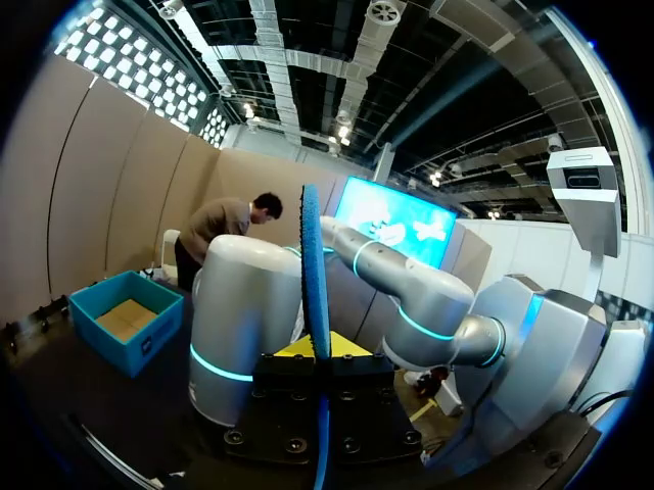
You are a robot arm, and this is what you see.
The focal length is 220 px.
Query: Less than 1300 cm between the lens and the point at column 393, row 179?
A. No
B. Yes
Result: B.
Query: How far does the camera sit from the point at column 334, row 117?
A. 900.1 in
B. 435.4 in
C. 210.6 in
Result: C.
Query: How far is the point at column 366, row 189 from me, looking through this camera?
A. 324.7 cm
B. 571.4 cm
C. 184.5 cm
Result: C.
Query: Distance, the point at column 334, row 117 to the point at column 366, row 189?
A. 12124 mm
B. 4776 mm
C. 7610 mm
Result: B.
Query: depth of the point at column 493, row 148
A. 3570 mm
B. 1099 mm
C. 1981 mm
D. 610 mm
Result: A.
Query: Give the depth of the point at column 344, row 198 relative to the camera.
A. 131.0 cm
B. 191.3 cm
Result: B.
